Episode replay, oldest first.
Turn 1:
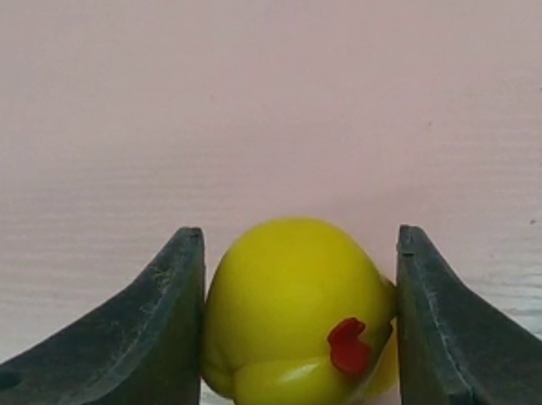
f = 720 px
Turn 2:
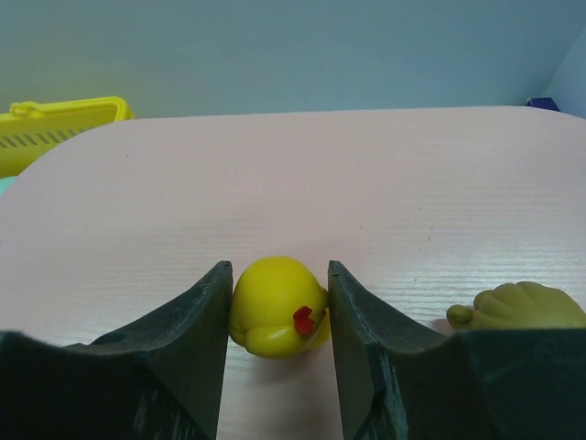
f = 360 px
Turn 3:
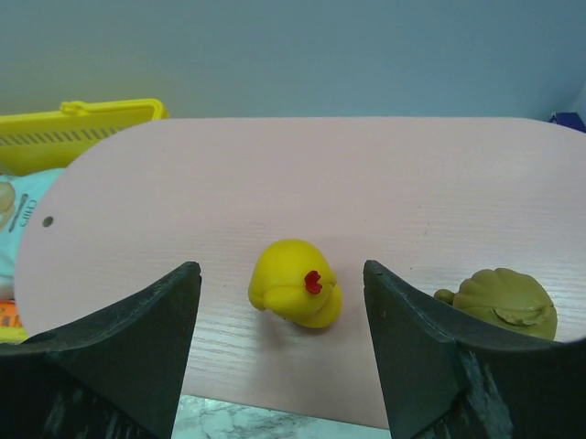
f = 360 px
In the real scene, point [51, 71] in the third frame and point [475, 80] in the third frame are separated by 65 cm, point to point.
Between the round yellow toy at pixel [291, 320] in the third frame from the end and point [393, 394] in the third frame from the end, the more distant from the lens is point [393, 394] in the third frame from the end.
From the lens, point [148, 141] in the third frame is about 26 cm away.
